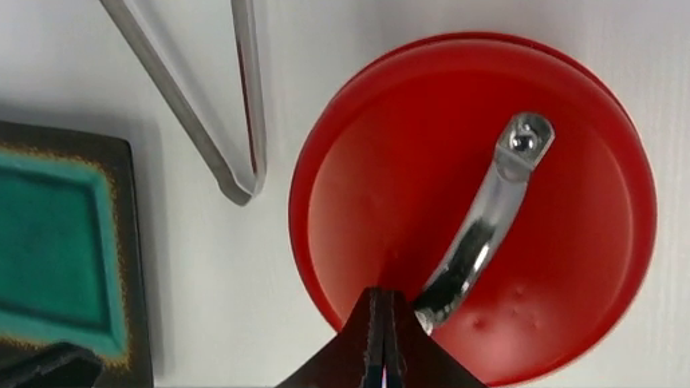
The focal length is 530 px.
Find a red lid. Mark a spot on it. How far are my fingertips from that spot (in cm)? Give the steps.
Where the fingertips would meet: pixel (383, 300), depth: about 14.9 cm
Red lid: pixel (394, 158), depth: about 15.4 cm
Forward = object depth - fingertip depth = 15.4 - 14.9 = 0.5 cm
Right of the fingertips: about 0.3 cm
Down from the fingertips: about -4.1 cm
Total distance = sqrt(forward^2 + right^2 + down^2) = sqrt(0.5^2 + 0.3^2 + (-4.1)^2) = 4.1 cm
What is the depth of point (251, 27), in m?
0.30
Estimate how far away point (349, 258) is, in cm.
16.7
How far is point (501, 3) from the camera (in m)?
0.27
